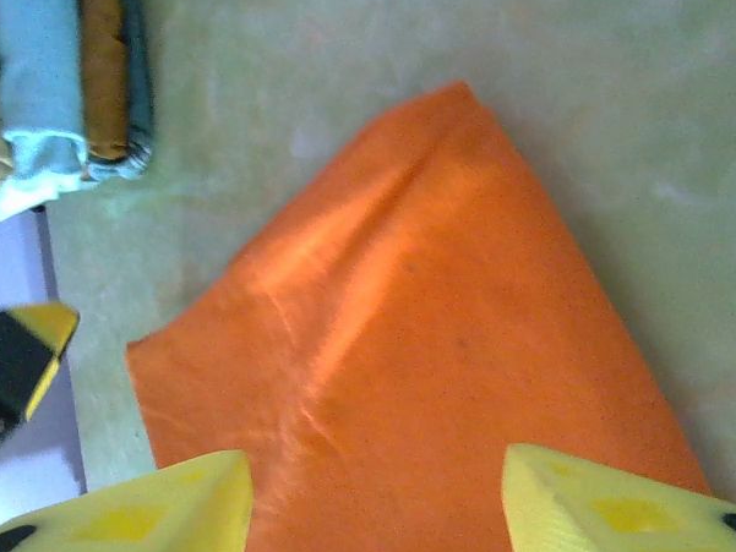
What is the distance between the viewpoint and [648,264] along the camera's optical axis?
0.161 metres

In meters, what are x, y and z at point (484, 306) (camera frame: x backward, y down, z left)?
(-0.175, 0.011, -0.043)

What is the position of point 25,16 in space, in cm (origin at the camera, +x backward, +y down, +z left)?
(-31.6, -17.2, 22.7)

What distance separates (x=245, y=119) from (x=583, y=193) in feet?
0.699

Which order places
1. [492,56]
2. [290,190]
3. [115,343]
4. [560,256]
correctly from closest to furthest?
[560,256], [492,56], [290,190], [115,343]

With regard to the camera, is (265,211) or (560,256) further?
(265,211)

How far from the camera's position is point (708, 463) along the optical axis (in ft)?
0.507

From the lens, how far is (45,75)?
32.0 centimetres

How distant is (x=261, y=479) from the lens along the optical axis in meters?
0.267

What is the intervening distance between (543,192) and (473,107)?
40 mm

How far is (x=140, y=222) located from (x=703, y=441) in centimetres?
41.6

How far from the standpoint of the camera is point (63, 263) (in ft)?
1.857

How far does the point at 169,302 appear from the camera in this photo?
1.289 feet

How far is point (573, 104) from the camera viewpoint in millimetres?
172

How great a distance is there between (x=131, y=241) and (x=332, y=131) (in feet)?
0.877

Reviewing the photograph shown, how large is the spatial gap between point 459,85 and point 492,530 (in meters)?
0.174

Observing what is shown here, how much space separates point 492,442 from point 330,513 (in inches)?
4.36

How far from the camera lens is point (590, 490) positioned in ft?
0.231

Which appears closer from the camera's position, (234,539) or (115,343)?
(234,539)

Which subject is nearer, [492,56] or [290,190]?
[492,56]

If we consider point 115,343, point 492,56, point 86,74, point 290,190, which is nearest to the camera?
point 492,56

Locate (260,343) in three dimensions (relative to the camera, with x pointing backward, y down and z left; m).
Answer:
(-0.265, 0.038, 0.060)

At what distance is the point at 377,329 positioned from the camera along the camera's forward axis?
0.205 m
